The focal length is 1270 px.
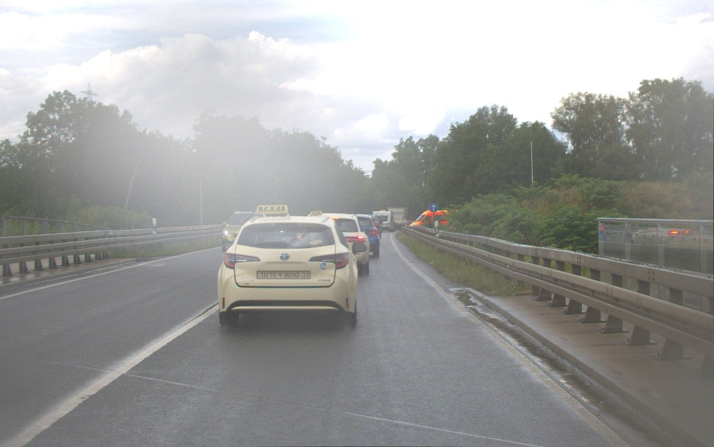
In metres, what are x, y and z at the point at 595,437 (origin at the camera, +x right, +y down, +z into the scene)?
(1.60, 1.44, 8.46)

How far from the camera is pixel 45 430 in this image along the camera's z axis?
8.65 m

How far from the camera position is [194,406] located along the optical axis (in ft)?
31.9

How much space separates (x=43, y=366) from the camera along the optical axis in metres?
11.9

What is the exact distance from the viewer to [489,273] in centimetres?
2817

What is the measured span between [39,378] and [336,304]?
15.5 ft

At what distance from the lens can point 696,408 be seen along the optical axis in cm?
931

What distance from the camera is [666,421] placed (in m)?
8.87

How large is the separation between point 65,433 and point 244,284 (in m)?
6.92

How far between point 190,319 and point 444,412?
8.28 m

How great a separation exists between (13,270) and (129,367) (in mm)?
15481

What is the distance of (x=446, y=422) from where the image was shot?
30.1 feet

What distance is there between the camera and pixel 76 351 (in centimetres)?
1343

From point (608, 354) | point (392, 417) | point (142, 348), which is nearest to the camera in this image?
point (392, 417)

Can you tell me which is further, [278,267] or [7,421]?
[278,267]

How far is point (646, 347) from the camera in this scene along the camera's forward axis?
12.9 m

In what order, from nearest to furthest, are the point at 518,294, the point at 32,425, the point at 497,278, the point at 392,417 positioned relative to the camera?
1. the point at 32,425
2. the point at 392,417
3. the point at 518,294
4. the point at 497,278

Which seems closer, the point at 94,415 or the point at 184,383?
the point at 94,415

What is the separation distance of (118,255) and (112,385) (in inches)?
1045

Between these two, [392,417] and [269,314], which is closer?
[392,417]

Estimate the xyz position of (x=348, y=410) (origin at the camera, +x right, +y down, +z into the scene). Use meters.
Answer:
(-0.05, 1.45, 9.74)

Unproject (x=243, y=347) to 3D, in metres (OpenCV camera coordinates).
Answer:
(-1.22, 1.41, 14.04)

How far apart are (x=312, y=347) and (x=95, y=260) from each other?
21.0 metres
